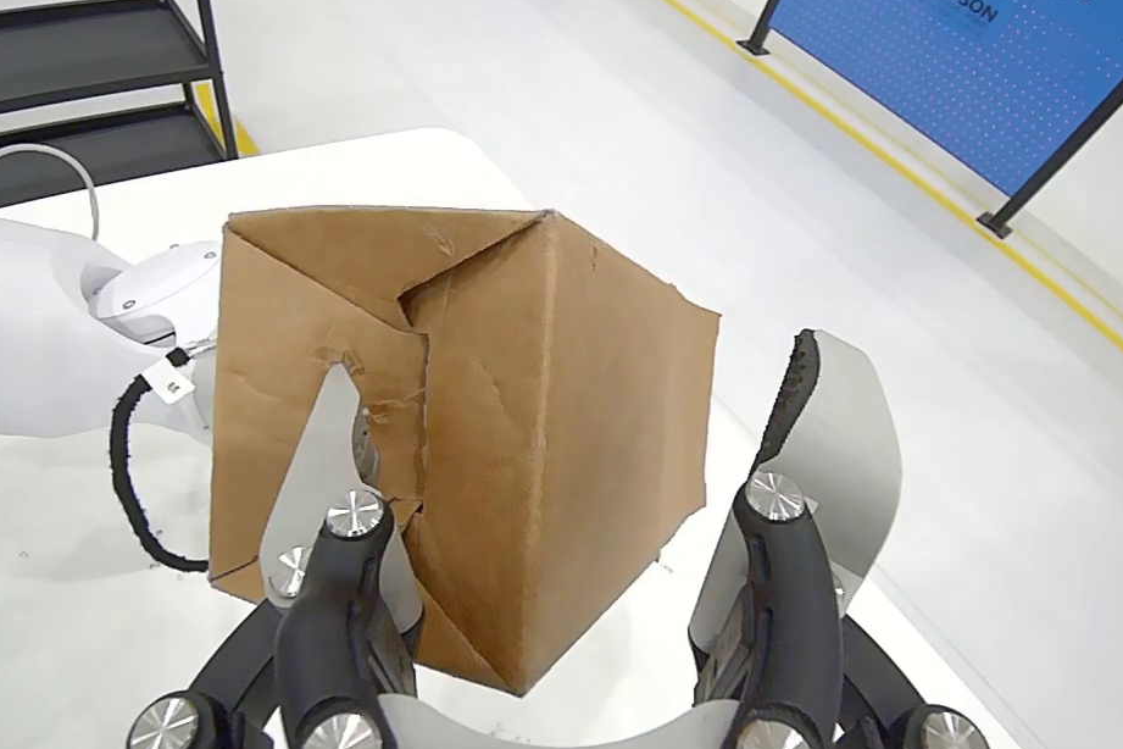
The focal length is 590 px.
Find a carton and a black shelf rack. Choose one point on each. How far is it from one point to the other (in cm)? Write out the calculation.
Carton: pixel (534, 382), depth ≈ 11.0 cm
Black shelf rack: pixel (46, 55), depth ≈ 107.0 cm
Gap across the image ≈ 113.6 cm
Depth gap = 107.0 - 11.0 = 96.0 cm
Distance = √(gap across the image² + depth gap²) = √(113.6² + 96.0²) = 148.7 cm
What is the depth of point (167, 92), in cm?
140.4
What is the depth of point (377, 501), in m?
0.095
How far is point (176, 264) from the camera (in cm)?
29.3
